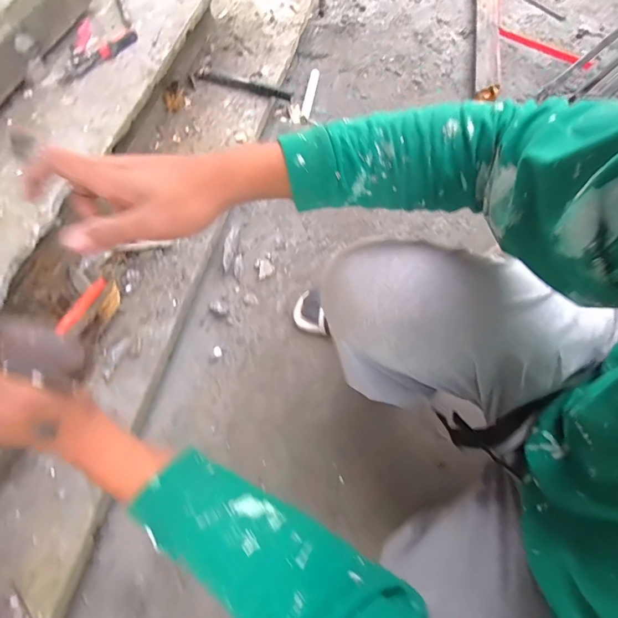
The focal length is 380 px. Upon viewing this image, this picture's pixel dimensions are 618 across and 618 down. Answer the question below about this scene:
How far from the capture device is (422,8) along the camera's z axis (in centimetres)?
143.4

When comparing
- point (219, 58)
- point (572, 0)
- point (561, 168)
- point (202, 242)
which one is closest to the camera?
point (561, 168)

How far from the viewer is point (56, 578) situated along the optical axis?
1.969ft

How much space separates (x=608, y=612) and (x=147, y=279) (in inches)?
33.13

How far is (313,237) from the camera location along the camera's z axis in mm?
958

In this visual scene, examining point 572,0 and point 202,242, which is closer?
point 202,242

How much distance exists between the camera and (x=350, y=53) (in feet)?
4.320

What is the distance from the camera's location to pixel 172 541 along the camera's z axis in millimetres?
295

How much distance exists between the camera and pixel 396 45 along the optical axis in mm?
1327

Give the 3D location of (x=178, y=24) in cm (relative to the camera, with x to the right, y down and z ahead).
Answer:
(-34.8, -76.1, 100.5)

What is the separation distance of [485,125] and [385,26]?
141.8 centimetres

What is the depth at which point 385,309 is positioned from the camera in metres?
0.330

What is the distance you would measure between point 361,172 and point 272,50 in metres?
1.119

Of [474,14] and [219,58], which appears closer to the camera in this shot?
[219,58]

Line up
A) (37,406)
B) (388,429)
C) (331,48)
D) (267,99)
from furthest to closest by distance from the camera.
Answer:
(331,48) → (267,99) → (388,429) → (37,406)

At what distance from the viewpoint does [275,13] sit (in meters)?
1.258

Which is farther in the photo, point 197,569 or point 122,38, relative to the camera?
point 122,38

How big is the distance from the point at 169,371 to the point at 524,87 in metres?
1.393

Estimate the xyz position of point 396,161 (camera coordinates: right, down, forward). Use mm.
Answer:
(73, -123, 314)

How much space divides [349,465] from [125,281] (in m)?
0.610

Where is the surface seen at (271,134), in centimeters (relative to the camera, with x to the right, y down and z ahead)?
(-11.1, -51.3, 110.6)

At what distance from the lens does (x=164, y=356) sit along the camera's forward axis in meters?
0.769

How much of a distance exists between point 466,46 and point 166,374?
1438 mm
